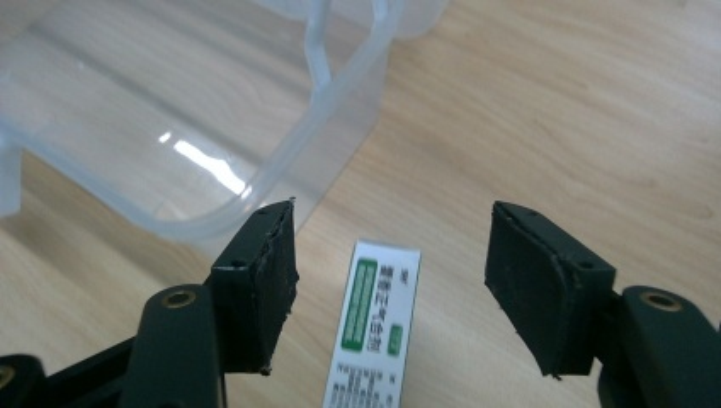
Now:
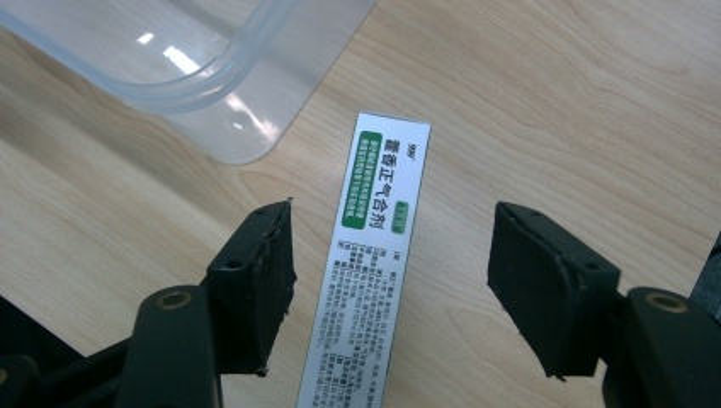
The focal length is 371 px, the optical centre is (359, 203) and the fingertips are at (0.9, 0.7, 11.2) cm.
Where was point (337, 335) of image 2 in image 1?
out of view
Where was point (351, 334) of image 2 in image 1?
out of view
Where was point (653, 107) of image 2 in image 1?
[629, 217]
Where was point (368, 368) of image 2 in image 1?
out of view
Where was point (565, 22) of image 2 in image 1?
[540, 142]
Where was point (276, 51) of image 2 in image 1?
[292, 174]
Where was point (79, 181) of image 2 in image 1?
[93, 289]
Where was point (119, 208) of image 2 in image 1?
[128, 316]
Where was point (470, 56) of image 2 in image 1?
[458, 172]
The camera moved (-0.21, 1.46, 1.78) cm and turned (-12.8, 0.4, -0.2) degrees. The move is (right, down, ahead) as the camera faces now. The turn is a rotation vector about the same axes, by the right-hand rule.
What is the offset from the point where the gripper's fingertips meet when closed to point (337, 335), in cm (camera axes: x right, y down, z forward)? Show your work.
In image 1: out of view, so can't triangulate
Estimated depth ≈ 11.9 cm
Right of the camera = (x − centre x) × depth ÷ focal length = (337 − 359) × 11.9 ÷ 371 = -0.7 cm
Down from the camera = (y − centre y) × depth ÷ focal length = (335 − 203) × 11.9 ÷ 371 = 4.2 cm
From the fingertips = (right, down, depth) − fingertips = (-0.7, 4.2, 11.9) − (0.9, 0.7, 11.2) = (-1.6, 3.5, 0.7) cm
Between the fingers? no
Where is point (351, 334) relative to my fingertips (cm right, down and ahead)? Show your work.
In image 1: out of view, so can't triangulate
Estimated depth ≈ 12.0 cm
Right of the camera = (x − centre x) × depth ÷ focal length = (351 − 359) × 12.0 ÷ 371 = -0.3 cm
Down from the camera = (y − centre y) × depth ÷ focal length = (334 − 203) × 12.0 ÷ 371 = 4.2 cm
From the fingertips = (right, down, depth) − fingertips = (-0.3, 4.2, 12.0) − (0.9, 0.7, 11.2) = (-1.2, 3.5, 0.8) cm
Between the fingers? no
